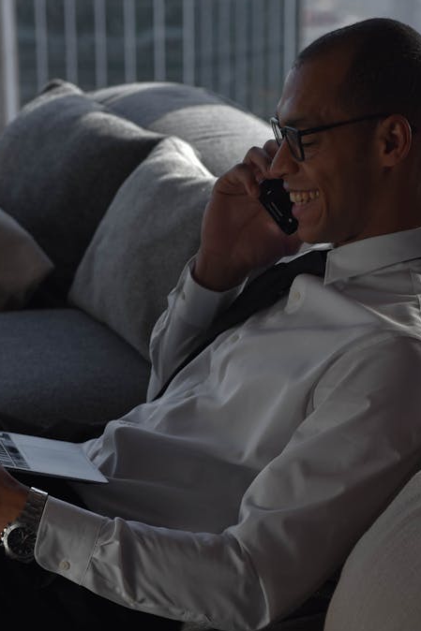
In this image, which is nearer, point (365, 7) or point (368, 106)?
point (368, 106)

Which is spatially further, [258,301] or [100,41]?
[100,41]

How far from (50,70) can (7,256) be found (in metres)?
1.86

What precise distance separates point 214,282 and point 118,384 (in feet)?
1.47

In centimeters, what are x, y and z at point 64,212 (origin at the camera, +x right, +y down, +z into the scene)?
(-33, -23, 262)

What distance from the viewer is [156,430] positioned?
1.61 meters

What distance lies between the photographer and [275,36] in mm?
4443

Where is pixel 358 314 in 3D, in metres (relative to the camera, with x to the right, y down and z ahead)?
(0.18, 0.00, 1.37)

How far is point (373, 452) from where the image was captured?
123 cm

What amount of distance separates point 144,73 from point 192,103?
5.35ft

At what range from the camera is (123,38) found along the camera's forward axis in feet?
14.2

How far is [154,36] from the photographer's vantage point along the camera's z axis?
4.37 m

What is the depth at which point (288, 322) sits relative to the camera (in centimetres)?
150

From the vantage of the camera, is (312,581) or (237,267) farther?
(237,267)

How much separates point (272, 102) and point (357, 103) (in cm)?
305

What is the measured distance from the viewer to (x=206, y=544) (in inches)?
49.1

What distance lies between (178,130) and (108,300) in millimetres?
521

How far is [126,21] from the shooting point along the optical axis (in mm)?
4336

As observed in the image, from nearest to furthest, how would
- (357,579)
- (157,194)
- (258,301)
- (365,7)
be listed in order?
(357,579) < (258,301) < (157,194) < (365,7)

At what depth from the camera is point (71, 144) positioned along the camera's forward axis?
2638mm

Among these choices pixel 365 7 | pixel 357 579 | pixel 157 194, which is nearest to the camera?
pixel 357 579

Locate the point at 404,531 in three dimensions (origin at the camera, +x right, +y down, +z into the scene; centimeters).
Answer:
(20, 22, 119)

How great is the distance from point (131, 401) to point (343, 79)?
0.93m
